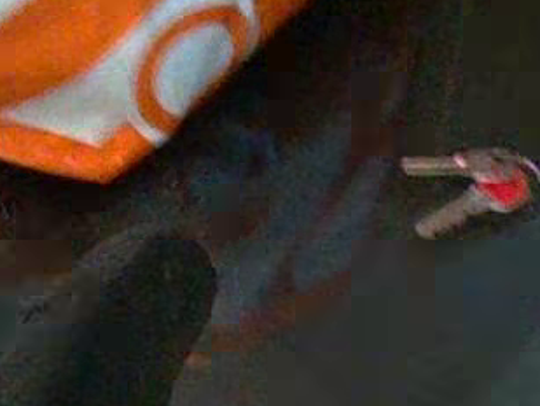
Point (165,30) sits 10.3 inches from the camera.
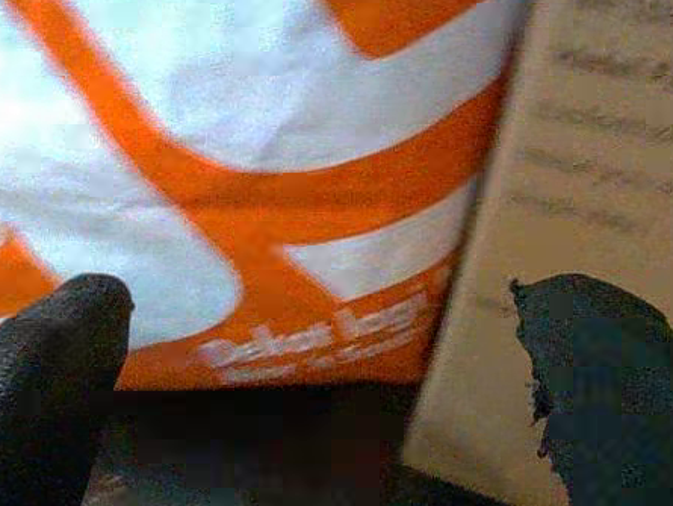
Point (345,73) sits 7.7 inches from the camera.
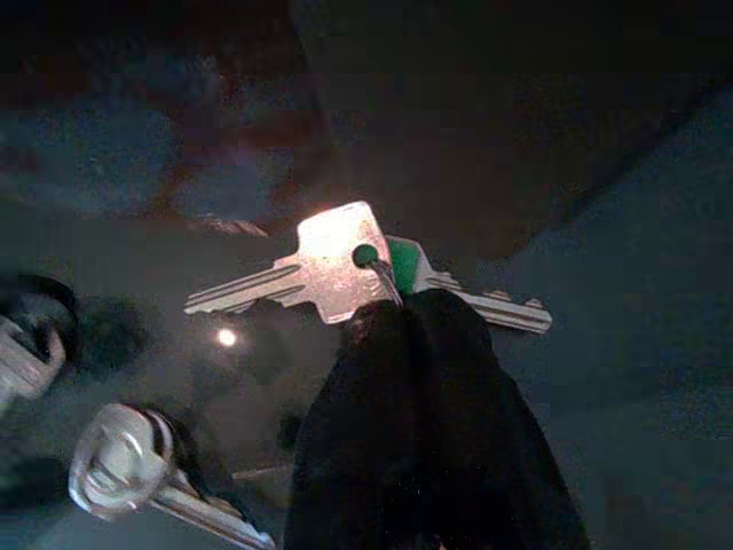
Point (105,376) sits 4.8 inches from the camera.
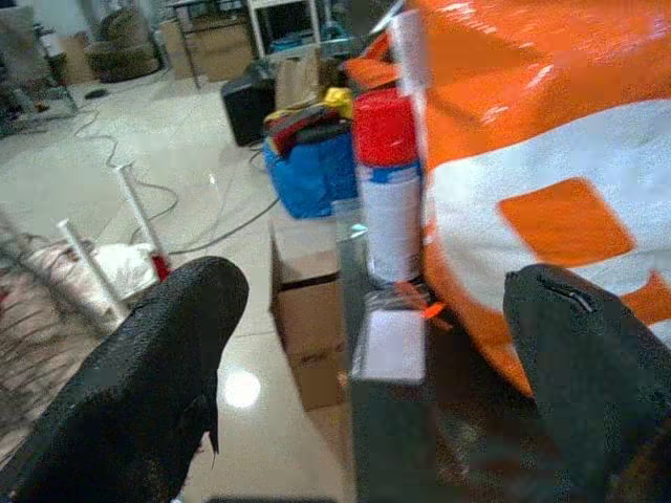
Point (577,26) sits 7.7 inches from the camera.
